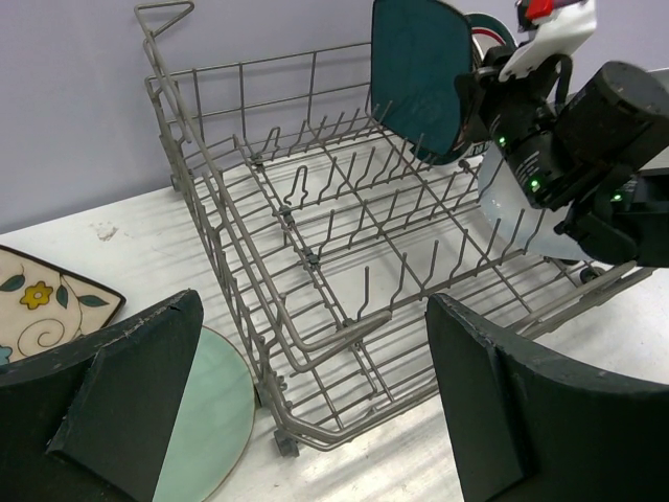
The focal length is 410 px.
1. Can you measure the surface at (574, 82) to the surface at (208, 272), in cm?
The distance of the surface at (574, 82) from the surface at (208, 272) is about 78.9cm.
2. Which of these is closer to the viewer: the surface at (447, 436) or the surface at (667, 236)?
Weighing the surface at (447, 436) against the surface at (667, 236) for camera distance, the nearer is the surface at (667, 236).
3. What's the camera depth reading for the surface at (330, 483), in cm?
The camera sees the surface at (330, 483) at a depth of 40.1cm.
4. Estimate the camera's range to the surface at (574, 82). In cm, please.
The distance between the camera and the surface at (574, 82) comes out to 80.4cm.
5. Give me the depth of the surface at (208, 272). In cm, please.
In camera coordinates, the surface at (208, 272) has a depth of 52.8cm.
